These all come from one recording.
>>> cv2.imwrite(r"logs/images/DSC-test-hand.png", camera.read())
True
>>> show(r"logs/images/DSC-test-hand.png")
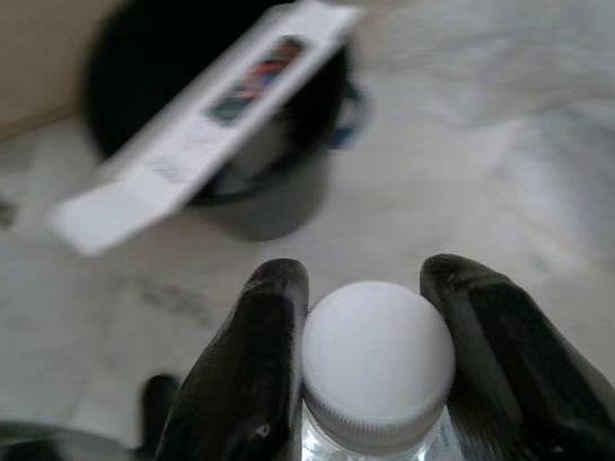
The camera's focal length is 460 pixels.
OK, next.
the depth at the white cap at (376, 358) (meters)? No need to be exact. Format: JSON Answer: {"value_m": 0.08}
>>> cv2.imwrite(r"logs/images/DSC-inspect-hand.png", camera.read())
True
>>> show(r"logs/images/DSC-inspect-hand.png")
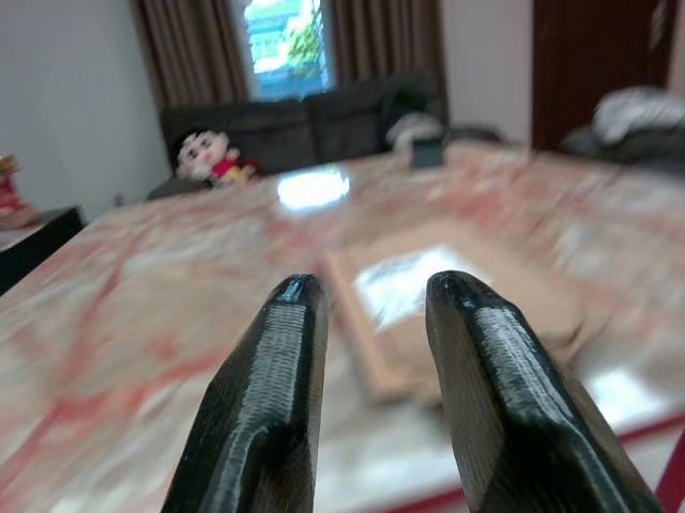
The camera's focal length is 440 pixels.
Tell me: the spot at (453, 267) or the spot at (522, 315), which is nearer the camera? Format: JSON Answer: {"value": "spot at (522, 315)"}
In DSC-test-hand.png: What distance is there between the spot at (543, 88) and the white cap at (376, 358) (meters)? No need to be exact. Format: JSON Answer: {"value_m": 0.86}
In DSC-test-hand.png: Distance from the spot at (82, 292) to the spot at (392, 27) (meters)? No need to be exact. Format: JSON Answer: {"value_m": 0.71}
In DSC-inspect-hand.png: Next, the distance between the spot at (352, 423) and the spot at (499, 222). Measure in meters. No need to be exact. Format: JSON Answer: {"value_m": 0.37}
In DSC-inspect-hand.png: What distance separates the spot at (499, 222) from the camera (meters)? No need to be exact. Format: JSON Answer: {"value_m": 0.54}
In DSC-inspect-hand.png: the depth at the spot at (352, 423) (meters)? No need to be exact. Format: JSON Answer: {"value_m": 0.26}
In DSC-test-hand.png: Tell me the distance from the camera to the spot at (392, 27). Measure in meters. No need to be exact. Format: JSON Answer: {"value_m": 0.82}
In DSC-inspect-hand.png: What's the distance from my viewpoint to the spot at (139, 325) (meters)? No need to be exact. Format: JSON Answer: {"value_m": 0.43}
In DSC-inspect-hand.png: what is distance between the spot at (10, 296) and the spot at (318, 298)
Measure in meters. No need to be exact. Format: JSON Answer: {"value_m": 0.64}
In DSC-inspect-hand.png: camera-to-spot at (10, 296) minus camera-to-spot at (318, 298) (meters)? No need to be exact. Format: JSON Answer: {"value_m": 0.48}
